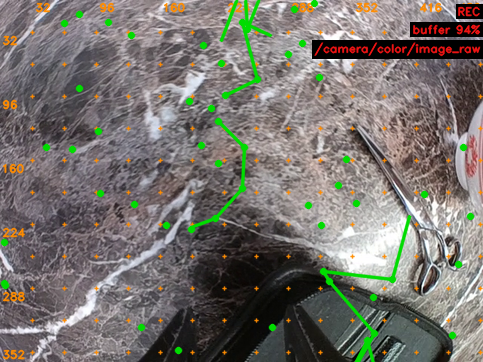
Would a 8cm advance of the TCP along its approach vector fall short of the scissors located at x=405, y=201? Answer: No
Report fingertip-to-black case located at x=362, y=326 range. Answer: 10.9cm
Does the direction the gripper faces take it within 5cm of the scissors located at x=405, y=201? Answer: No
